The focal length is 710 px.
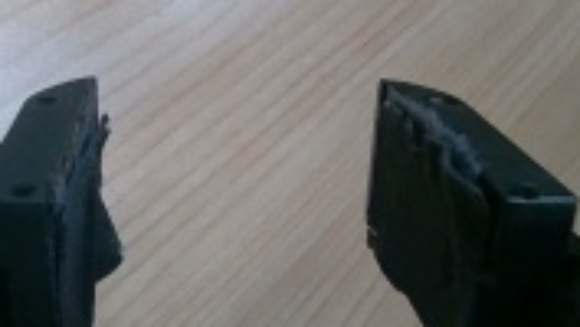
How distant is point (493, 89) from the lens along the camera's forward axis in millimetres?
237

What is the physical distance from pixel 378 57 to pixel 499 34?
0.174ft

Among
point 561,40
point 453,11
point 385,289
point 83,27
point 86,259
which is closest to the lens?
point 86,259

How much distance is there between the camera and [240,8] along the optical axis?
0.20m

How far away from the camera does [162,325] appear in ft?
0.52

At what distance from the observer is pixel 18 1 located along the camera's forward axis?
0.535 feet

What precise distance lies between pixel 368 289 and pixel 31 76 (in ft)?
0.33

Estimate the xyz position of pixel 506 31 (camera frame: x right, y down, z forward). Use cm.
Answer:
(7.0, -4.4, 25.0)

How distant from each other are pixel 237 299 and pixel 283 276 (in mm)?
14

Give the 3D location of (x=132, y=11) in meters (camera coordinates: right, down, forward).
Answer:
(-0.041, -0.039, 0.179)

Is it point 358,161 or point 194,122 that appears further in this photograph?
point 358,161

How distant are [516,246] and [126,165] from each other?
10.6cm

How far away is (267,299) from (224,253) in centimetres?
1.5

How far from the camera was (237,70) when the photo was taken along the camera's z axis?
190 millimetres

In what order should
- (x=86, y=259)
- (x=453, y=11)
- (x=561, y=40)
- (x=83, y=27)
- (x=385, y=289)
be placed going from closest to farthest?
1. (x=86, y=259)
2. (x=83, y=27)
3. (x=385, y=289)
4. (x=453, y=11)
5. (x=561, y=40)

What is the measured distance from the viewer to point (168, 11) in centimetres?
18.4

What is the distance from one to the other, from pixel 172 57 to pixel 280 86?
32 mm

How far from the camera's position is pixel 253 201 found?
0.594ft

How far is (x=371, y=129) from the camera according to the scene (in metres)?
0.21

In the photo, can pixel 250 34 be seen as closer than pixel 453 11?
Yes

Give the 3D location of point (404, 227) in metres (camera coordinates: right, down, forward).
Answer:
(0.015, 0.008, 0.101)

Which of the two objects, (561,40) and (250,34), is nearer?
(250,34)

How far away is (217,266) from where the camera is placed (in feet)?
0.56
